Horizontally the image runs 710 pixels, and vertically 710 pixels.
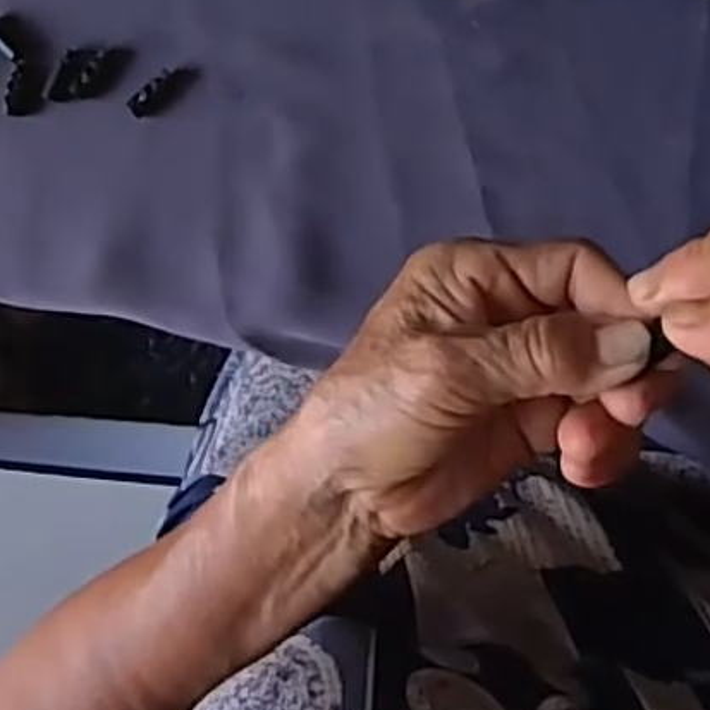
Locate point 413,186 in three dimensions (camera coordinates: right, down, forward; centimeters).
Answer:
(2.4, -7.2, 40.7)

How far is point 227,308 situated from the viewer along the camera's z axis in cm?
41.5

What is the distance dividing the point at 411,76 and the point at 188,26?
0.333ft

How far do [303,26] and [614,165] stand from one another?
0.144 meters

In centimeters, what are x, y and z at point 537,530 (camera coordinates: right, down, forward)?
(7.2, 6.8, 42.5)

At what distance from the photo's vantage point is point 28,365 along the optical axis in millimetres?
929

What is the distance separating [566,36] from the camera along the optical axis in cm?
40.2

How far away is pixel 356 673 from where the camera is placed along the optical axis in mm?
301

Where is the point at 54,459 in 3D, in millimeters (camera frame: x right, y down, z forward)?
(-291, 98, 935)

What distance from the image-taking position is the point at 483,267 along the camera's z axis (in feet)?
0.963

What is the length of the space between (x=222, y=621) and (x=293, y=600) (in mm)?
24

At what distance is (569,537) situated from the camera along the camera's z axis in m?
0.421

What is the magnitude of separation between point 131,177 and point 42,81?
6.0cm

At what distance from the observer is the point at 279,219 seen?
0.411 m

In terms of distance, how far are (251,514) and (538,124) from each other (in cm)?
20.7

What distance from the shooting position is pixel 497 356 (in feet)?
0.882

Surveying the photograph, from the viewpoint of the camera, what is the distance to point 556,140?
40.6cm

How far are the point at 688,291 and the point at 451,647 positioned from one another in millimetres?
142
